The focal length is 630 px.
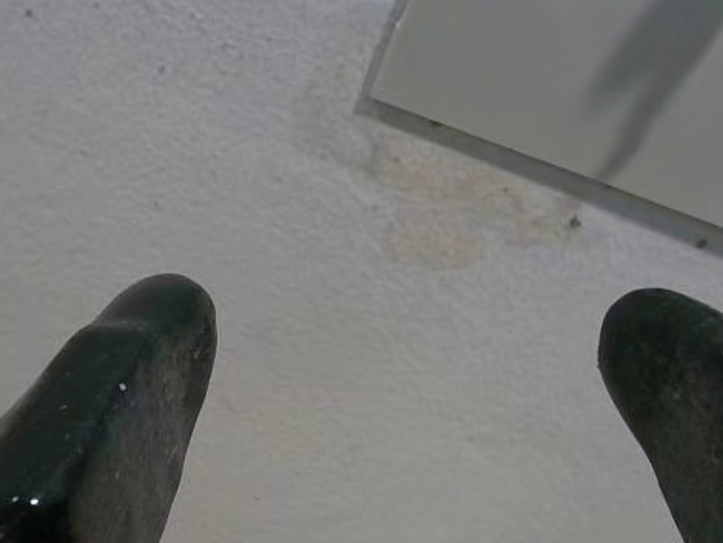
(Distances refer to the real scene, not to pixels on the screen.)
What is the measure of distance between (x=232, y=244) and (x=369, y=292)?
2.21 inches

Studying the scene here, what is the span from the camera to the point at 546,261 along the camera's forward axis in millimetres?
244

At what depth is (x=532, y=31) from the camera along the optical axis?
0.201 m

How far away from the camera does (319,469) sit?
294 mm

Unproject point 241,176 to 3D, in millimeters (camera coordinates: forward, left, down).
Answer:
(225, 43, -34)

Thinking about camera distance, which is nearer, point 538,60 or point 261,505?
point 538,60

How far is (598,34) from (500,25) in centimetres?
3.3

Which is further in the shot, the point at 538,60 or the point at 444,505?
the point at 444,505

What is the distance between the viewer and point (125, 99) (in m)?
0.212

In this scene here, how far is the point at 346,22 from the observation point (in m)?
0.201

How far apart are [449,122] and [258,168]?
0.227 ft

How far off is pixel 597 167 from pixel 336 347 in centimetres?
12.3

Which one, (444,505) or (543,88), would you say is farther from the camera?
(444,505)

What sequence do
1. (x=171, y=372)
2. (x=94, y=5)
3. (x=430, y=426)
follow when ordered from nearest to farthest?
(x=171, y=372), (x=94, y=5), (x=430, y=426)

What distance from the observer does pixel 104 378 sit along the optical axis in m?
0.068

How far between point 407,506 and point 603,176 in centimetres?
18.1

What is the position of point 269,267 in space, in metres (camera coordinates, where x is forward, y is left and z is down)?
(0.243, 0.035, -0.002)

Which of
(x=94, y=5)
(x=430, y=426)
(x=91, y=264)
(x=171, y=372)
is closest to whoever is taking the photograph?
(x=171, y=372)

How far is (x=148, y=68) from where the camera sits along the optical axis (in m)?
0.207

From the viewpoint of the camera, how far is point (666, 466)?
0.086m

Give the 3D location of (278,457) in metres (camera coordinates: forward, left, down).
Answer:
(0.289, 0.038, 0.085)

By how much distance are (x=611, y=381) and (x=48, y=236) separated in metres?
0.209

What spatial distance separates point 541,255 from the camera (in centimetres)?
24.2
